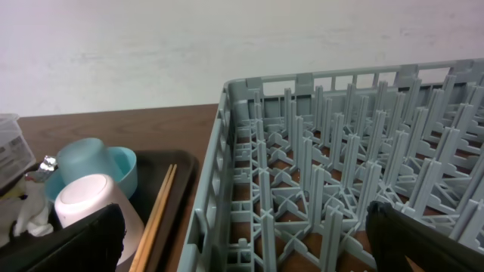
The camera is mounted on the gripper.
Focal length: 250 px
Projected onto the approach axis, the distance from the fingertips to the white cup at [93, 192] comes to 12.4 cm.
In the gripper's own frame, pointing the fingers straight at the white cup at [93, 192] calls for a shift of 14.7 cm to the left and 8.2 cm down.
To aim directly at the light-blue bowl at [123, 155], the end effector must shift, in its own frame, down.
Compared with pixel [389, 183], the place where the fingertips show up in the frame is lower.
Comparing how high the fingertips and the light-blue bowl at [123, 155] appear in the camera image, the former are lower.
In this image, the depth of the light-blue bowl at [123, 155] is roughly 37.3 cm.
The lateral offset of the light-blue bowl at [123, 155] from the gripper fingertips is 17.9 cm to the left.
